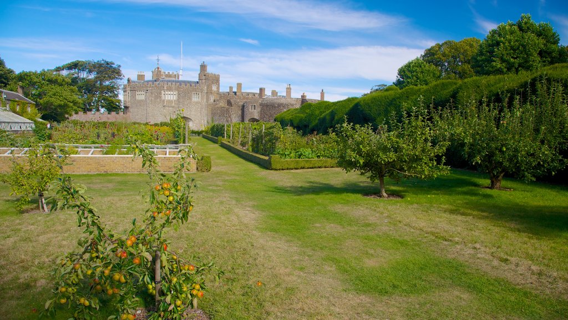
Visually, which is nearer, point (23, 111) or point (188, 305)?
point (188, 305)

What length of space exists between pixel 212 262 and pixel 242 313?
707mm

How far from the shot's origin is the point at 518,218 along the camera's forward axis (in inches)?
297

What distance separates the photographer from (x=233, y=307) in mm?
4078

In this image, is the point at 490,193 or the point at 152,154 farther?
the point at 490,193

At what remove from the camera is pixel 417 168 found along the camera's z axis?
9.32m

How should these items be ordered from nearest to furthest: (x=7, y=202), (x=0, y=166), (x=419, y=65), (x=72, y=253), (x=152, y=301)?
(x=72, y=253) < (x=152, y=301) < (x=7, y=202) < (x=0, y=166) < (x=419, y=65)

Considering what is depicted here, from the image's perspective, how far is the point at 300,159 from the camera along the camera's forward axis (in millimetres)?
16469

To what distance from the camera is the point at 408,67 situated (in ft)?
115

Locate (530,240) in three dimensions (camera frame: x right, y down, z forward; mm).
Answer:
(4005, 1314, 6156)

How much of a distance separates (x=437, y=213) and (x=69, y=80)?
172 feet

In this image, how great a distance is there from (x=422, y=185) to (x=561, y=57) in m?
18.1

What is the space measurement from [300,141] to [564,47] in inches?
720

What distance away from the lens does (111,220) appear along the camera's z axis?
7340 mm

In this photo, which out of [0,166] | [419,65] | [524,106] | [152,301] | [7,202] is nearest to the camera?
[152,301]

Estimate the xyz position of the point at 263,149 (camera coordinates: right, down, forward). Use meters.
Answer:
(-1.11, -0.55, 20.25)

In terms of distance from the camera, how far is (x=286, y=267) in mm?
5156

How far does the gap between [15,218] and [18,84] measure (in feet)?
147

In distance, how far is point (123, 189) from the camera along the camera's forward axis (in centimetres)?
1078

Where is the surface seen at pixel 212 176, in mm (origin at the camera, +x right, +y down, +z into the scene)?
(-2605, 618, 13820)

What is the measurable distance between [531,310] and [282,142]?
14792 millimetres

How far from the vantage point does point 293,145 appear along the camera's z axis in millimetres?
18734
